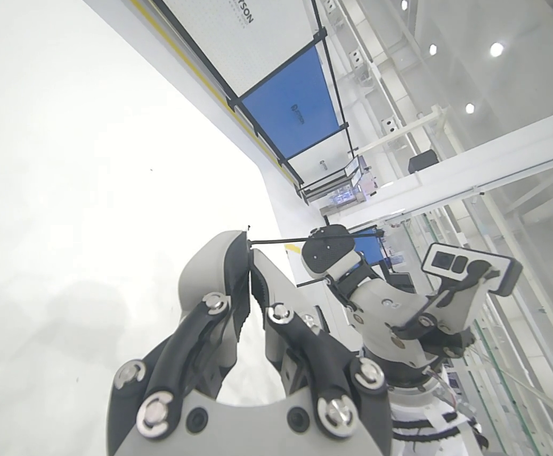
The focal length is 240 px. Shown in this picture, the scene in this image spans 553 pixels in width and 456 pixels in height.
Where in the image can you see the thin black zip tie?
(283, 241)

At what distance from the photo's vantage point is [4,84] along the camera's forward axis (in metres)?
0.16

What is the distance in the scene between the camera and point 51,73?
0.20 meters

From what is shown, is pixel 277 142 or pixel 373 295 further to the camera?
pixel 277 142

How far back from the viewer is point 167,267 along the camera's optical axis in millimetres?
257

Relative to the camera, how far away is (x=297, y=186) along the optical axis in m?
3.79

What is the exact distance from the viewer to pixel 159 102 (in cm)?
34.6

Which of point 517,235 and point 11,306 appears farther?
point 517,235

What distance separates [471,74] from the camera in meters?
3.52

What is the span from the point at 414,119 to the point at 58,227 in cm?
495.6

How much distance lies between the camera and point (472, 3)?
319.2 centimetres

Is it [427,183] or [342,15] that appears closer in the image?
[427,183]

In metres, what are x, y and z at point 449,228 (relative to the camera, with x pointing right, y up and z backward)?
(2.659, -0.018, -4.189)

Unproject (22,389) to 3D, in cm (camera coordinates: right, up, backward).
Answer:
(-15.3, -9.7, -11.6)

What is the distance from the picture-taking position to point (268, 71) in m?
2.06

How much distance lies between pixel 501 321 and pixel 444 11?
442.5 cm

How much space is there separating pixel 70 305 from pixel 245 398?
0.23 metres

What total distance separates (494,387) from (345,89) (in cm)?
534.8
